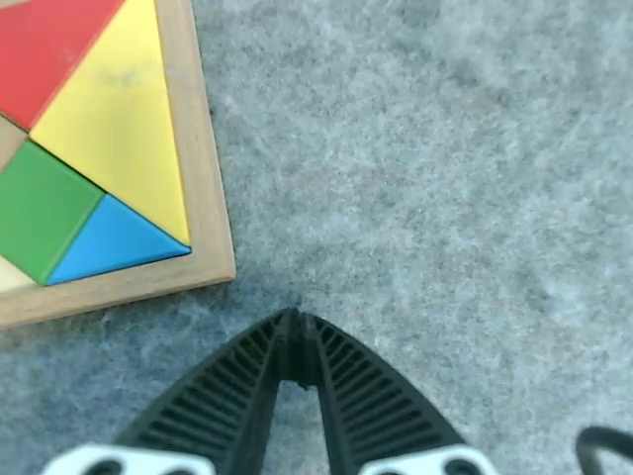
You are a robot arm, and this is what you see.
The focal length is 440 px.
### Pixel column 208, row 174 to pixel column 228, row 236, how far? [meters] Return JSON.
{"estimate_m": 0.020}

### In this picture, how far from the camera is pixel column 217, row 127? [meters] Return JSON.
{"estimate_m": 0.147}

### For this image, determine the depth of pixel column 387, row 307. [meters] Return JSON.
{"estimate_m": 0.132}

